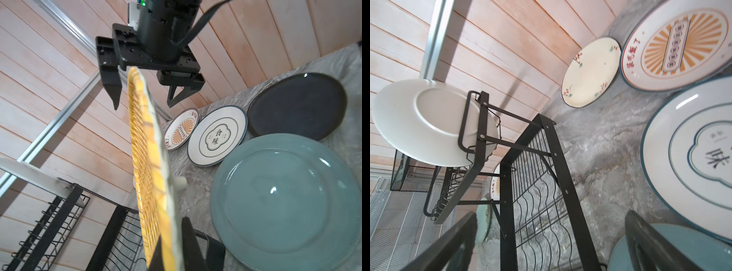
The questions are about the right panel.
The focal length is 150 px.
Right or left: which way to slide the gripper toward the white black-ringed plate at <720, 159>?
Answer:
right
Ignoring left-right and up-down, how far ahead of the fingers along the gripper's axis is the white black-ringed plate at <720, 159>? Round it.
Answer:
about 11 centimetres
